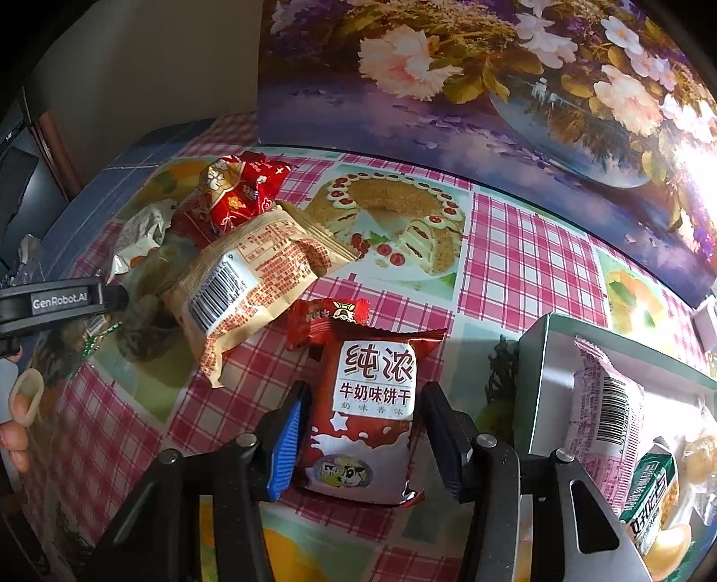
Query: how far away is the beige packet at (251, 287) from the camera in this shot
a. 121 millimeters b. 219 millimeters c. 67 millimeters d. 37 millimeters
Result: a. 121 millimeters
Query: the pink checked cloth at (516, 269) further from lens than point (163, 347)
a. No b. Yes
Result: b. Yes
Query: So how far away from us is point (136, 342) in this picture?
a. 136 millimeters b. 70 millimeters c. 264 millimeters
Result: a. 136 millimeters
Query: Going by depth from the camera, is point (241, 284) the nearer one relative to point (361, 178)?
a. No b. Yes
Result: b. Yes
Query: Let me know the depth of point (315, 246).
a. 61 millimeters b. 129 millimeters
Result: b. 129 millimeters
